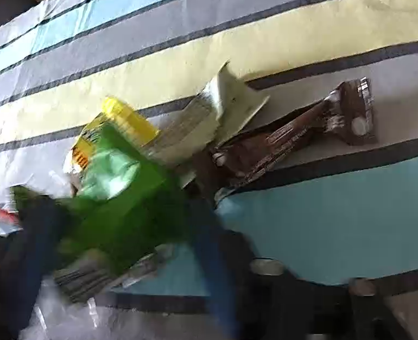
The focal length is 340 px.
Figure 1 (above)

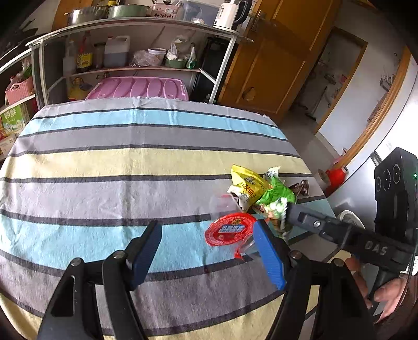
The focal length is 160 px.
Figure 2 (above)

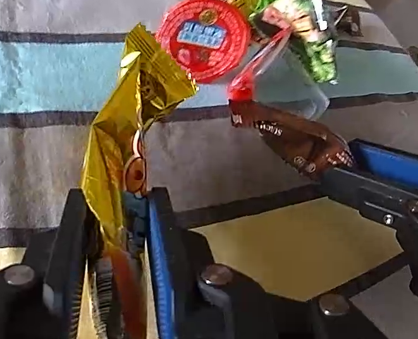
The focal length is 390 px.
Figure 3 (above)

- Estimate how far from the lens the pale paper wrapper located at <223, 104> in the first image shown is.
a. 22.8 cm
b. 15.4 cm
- b
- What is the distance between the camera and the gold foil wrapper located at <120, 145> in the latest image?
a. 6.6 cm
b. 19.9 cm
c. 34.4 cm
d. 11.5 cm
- d
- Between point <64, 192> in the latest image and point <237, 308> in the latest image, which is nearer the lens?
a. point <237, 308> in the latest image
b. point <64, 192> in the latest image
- a
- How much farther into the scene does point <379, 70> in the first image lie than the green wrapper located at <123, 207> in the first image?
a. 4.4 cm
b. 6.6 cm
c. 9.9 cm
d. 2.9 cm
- d
